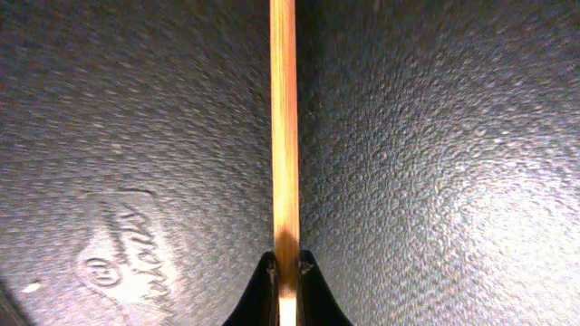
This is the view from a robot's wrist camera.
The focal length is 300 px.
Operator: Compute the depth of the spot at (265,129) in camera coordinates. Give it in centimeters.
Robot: 8.1 cm or so.
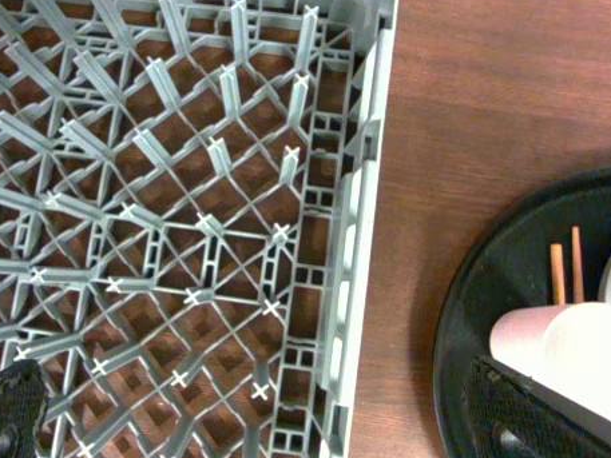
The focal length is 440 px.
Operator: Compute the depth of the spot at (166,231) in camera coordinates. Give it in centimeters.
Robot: 36.3 cm or so.
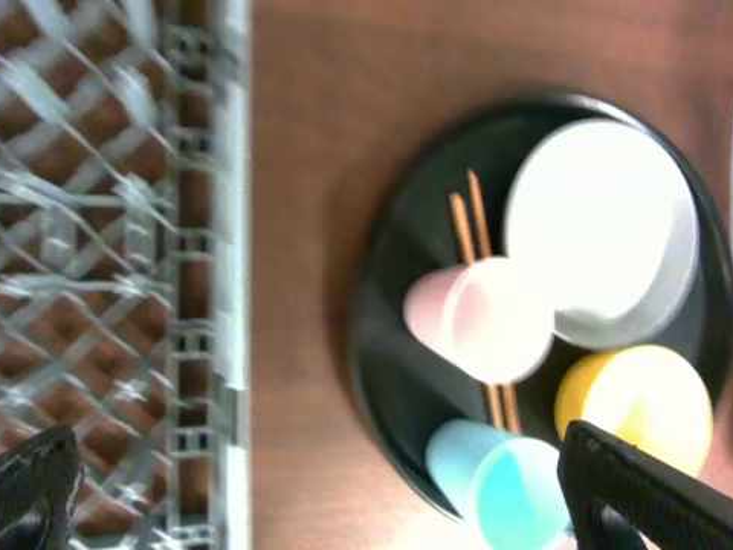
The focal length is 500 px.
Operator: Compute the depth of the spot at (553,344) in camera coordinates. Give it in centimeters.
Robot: 43.3 cm or so.
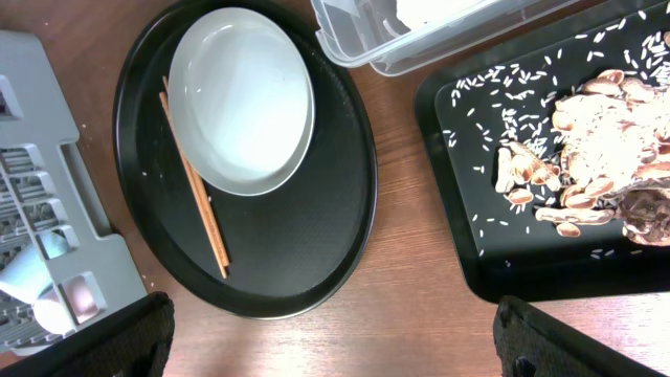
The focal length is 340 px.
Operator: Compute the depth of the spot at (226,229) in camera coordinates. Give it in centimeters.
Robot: 42.0 cm or so.
